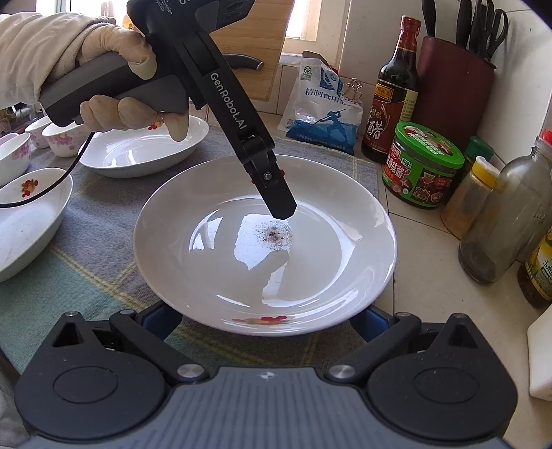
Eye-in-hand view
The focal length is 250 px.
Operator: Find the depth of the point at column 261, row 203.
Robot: 20.7 centimeters
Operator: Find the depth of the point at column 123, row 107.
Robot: 14.7 centimeters
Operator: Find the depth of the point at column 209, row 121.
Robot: 43.3 centimeters
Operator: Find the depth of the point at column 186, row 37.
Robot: 11.0 centimeters
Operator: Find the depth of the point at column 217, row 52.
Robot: 10.7 centimeters
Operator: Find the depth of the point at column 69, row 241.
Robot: 19.7 centimeters
